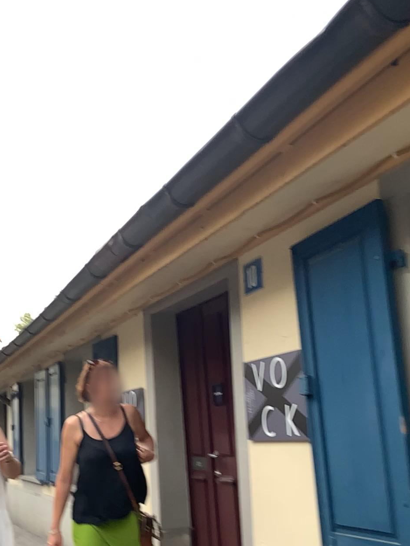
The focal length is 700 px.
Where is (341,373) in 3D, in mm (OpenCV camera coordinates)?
(509, 379, 2633)

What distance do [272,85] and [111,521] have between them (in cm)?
234

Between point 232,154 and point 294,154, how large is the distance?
0.24m

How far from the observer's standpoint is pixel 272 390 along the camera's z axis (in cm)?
318

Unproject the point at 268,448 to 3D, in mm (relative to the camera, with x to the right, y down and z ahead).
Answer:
(290, 800, 3159)

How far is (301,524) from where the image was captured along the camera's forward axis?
9.57ft

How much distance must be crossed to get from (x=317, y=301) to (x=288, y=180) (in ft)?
1.81

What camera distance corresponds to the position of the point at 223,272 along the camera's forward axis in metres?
3.87

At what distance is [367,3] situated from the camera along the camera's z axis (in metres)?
1.79

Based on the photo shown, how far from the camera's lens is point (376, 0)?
177 centimetres

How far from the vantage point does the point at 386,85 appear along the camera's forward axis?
2.03 m

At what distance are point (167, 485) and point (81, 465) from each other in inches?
50.8

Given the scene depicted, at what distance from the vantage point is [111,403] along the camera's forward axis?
3.68 meters

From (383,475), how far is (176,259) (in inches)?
68.9

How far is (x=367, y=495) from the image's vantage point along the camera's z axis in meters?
2.43

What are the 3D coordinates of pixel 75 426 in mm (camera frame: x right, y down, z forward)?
(-691, 816, 3683)

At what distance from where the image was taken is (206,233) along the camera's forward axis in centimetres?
320
